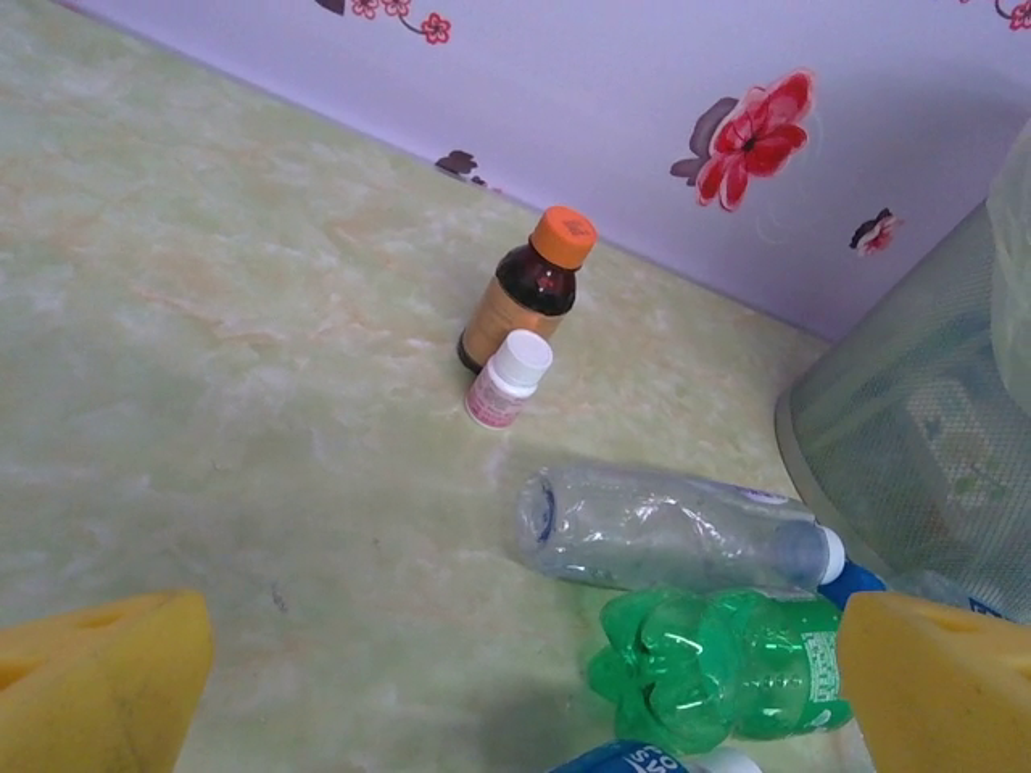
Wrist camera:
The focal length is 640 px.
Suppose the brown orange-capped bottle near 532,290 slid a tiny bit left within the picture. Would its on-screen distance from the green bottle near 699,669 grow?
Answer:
Yes
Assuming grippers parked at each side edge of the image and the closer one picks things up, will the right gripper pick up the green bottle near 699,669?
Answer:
Yes
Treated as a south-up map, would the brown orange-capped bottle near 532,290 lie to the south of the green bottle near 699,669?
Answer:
Yes
